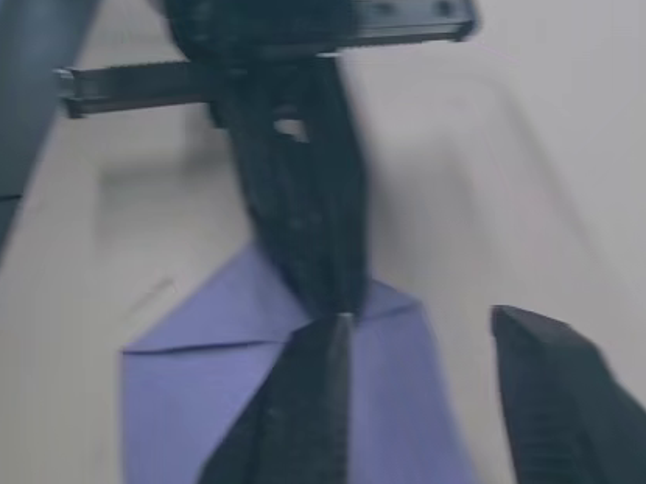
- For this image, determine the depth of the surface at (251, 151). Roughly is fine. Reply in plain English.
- Around 15 cm.
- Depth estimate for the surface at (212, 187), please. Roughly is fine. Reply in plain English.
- 19 cm or so.
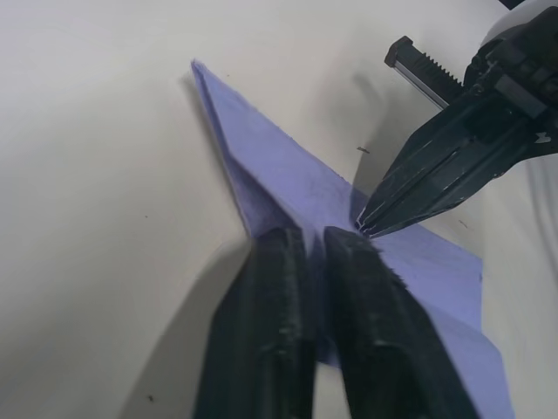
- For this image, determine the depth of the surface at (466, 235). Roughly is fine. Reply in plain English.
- Around 17 cm.
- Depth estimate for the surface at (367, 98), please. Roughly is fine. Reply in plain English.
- 18 cm or so.
